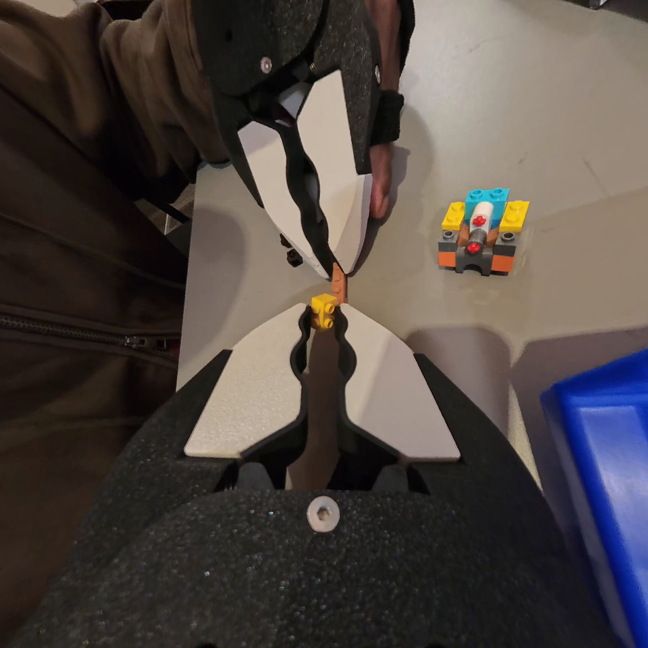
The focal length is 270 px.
The 3D distance between the brown plate seen at <339, 286> and the yellow brick seen at <323, 312> comes to 4.7 centimeters.
The yellow brick seen at <323, 312> sits 12.9 centimeters from the camera.
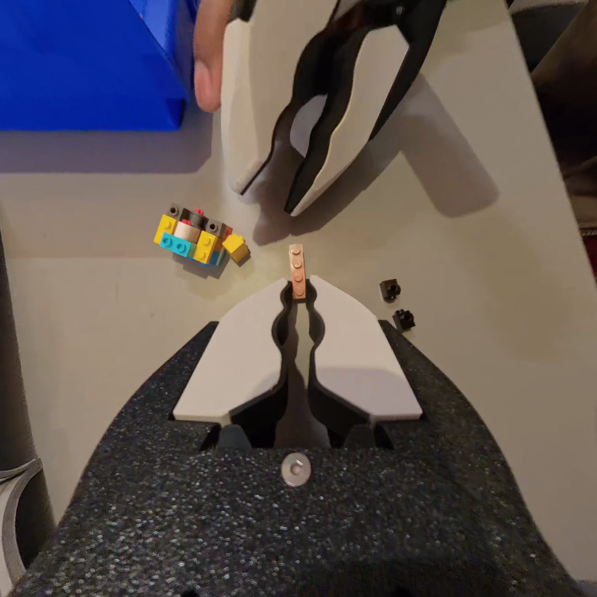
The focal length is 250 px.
The 3D distance between the point at <204, 298> and the blocky multicoloured lego build seen at <195, 239> comes to 3.5 centimeters.
The blue bin seen at <87, 61> sits 12.5 centimeters from the camera.
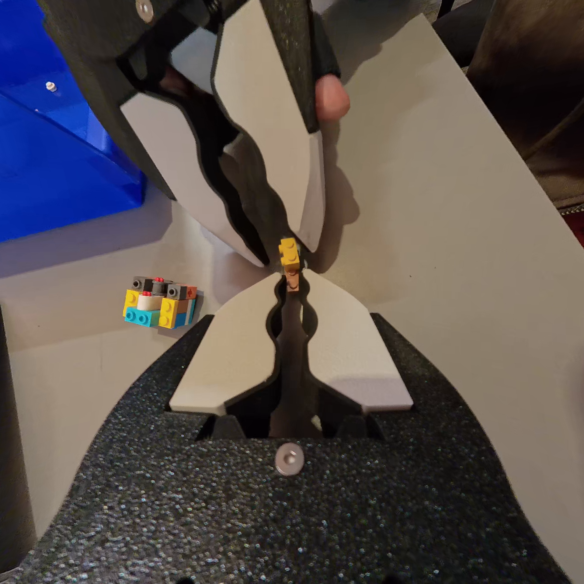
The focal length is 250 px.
The 3D distance between the yellow brick seen at <289, 255> and the white table seen at <442, 284> comes to 9.0 centimeters.
The blue bin seen at <47, 158> sits 12.9 centimeters from the camera.
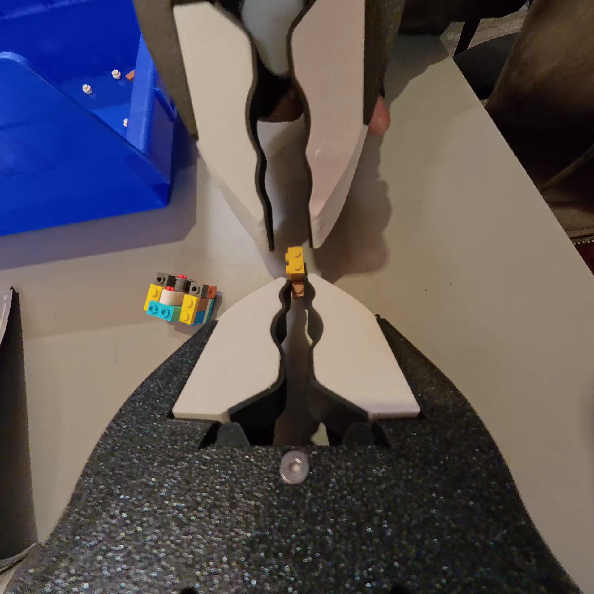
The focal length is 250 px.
The 3D distance between the blue parts bin seen at <80, 144> and the point at <79, 58> comes to 21.8 centimeters.
The blue parts bin seen at <80, 144> sits 13.2 centimeters from the camera.
